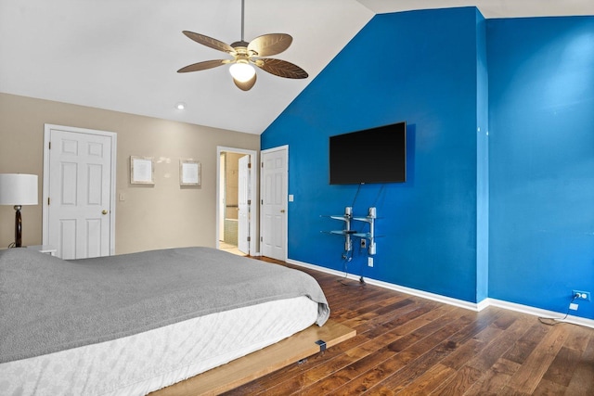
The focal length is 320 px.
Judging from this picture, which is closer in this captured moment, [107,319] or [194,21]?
[107,319]

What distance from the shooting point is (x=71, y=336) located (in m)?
1.36

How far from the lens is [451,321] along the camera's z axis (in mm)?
2877

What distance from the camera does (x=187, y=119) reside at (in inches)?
200

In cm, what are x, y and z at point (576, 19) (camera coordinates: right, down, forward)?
(255, -162, 287)

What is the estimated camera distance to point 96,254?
4367 millimetres

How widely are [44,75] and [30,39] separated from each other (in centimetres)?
52

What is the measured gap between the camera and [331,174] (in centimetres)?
449

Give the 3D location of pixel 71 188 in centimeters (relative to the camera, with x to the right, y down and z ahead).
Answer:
(-299, -12, 418)

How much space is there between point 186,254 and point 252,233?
10.1 ft

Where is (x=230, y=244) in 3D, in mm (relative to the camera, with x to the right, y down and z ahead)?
(-1588, 1110, 7547)

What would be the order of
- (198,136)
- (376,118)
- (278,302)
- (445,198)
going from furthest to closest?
1. (198,136)
2. (376,118)
3. (445,198)
4. (278,302)

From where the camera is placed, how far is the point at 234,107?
16.9 ft

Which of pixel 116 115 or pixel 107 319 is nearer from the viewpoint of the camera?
pixel 107 319

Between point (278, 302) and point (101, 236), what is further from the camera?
point (101, 236)

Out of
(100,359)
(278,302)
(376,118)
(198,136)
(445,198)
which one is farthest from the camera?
(198,136)

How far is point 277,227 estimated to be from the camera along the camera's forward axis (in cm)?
569

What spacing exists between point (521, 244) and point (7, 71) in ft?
19.1

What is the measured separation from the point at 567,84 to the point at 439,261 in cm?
205

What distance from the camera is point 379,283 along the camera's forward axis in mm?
4020

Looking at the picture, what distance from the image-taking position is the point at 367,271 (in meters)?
4.18

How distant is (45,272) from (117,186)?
2.86 metres

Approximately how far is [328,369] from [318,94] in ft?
13.0
